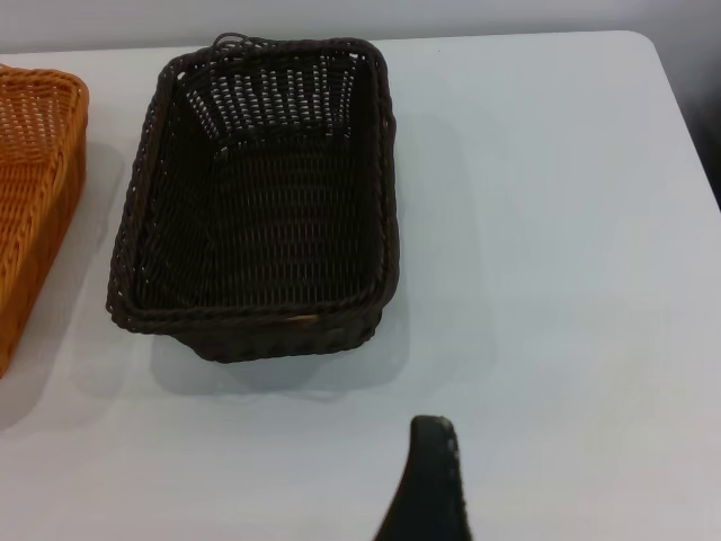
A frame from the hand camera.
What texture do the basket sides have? A woven, wicker-like texture
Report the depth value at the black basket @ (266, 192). approx. 0.590 metres
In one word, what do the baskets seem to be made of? Wicker
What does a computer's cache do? It keeps frequently used data close at hand so it can be reached faster.
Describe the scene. A dark, empty woven basket sits on a plain white tabletop, with part of an orange-brown basket at the left edge. The right side of the table is clear. A black gripper part pokes in from the bottom of the view.
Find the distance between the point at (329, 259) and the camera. approx. 0.547 metres
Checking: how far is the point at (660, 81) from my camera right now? approx. 0.657 metres
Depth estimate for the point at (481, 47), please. approx. 0.692 metres
